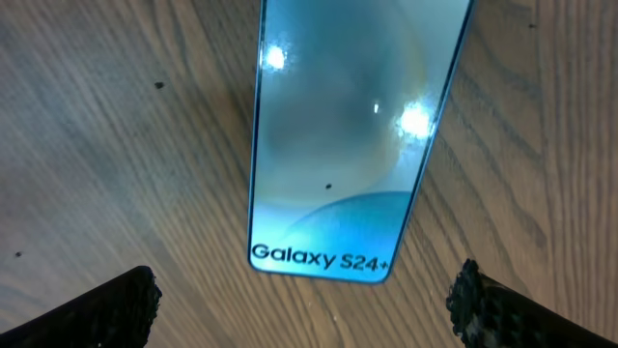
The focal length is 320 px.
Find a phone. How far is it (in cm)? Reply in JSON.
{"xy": [357, 56], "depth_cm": 11.8}
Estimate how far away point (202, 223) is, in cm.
16.1
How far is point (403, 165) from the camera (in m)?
0.137
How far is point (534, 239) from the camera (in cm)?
16.4
